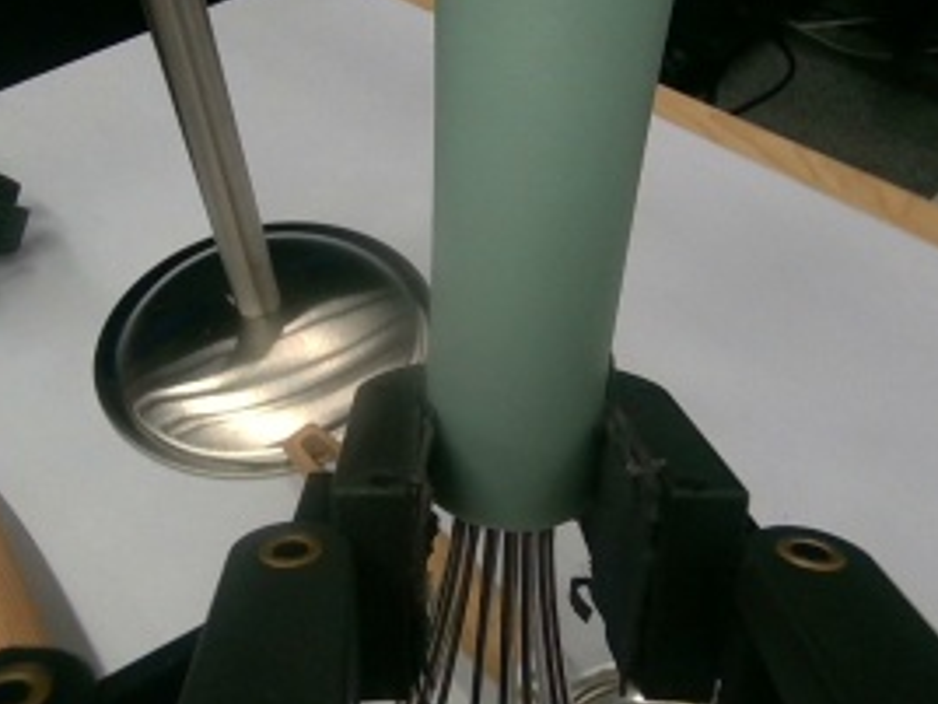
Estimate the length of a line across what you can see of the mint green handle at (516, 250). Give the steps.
Physical span ≈ 2.1 cm
Edge pixels: (437, 248), (626, 255)
Span in pixels = √((626 − 437)² + (255 − 248)²) = 189 px
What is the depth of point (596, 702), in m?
0.22
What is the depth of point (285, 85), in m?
0.46
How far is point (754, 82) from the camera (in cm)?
160.8
